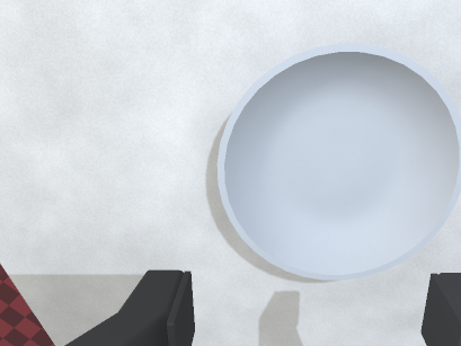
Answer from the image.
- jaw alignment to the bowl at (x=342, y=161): 2.2 centimetres to the right, 0.5 centimetres up.
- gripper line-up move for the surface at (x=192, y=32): 4.3 centimetres to the left, 6.0 centimetres up.
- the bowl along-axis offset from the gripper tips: 10.2 centimetres.
